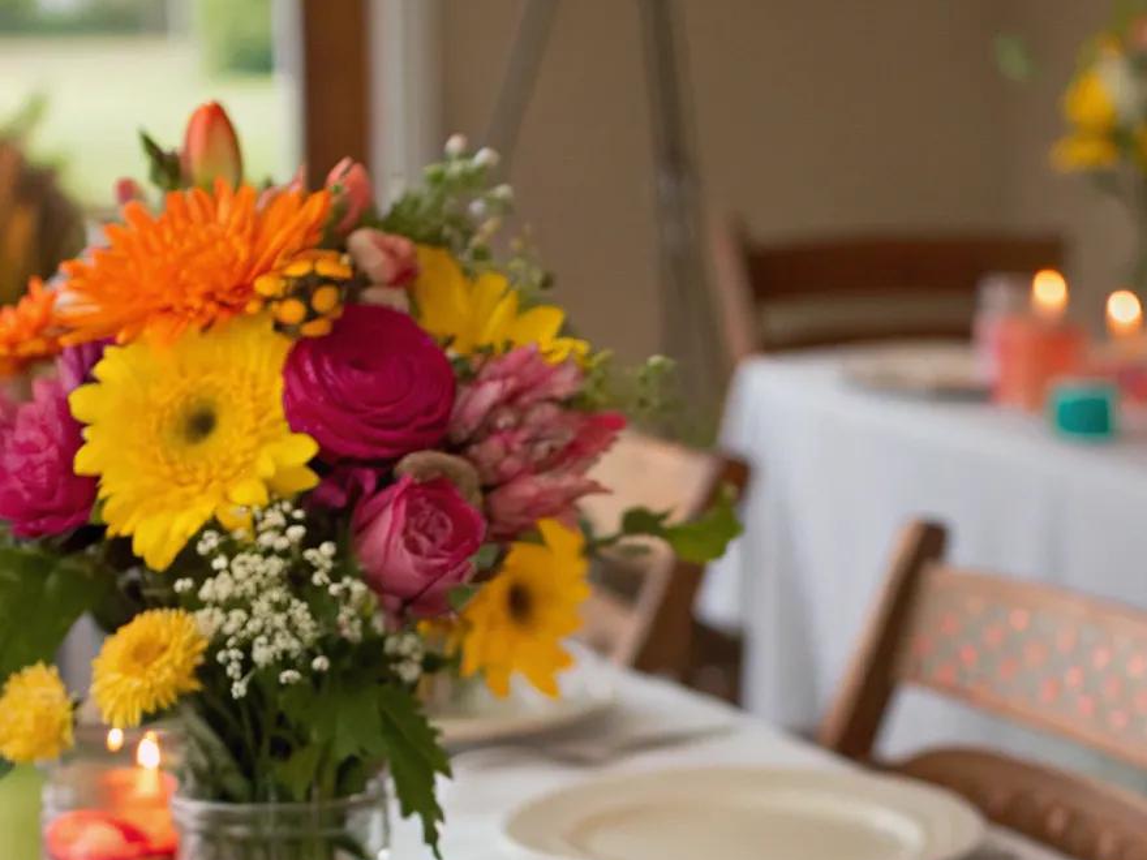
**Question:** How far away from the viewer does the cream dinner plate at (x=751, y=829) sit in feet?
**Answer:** 5.8 ft

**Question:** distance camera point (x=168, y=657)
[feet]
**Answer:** 3.9 ft

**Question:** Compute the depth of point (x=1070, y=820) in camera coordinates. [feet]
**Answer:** 6.7 ft

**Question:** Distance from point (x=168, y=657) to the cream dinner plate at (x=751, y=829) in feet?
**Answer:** 2.0 ft

